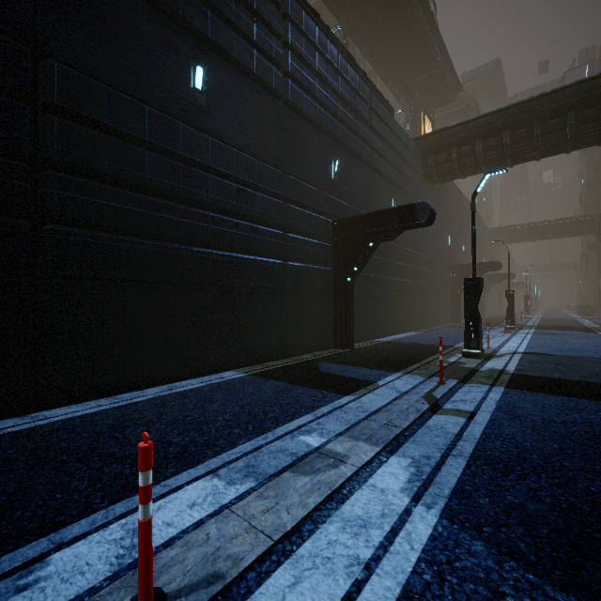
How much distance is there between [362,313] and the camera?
13875 millimetres

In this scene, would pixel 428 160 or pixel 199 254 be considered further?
pixel 428 160

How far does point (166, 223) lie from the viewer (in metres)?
6.55

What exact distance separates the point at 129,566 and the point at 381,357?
851 cm

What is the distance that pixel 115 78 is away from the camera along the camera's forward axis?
19.7 ft

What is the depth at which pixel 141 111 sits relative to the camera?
617cm

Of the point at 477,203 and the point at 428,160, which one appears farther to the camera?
the point at 477,203

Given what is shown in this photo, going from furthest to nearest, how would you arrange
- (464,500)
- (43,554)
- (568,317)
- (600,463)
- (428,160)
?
(568,317) > (428,160) > (600,463) > (464,500) > (43,554)

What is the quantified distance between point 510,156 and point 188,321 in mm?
20221

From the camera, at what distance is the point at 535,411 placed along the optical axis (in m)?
4.77

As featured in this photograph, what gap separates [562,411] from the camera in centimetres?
477

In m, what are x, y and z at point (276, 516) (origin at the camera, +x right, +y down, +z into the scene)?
(-0.19, 1.75, 2.43)

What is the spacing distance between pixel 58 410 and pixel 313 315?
757 cm

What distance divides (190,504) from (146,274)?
15.8 ft

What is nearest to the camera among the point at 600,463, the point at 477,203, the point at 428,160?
the point at 600,463

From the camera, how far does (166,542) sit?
2.24 m

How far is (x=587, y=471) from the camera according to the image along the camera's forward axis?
3076mm

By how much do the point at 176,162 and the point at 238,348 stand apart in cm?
482

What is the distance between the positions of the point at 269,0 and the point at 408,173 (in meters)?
11.5

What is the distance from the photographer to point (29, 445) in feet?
12.2

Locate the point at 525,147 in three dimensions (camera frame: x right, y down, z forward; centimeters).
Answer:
(1244, -844, 1662)

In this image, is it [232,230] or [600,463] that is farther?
[232,230]

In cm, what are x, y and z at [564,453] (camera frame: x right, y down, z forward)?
(305, 176, 346)
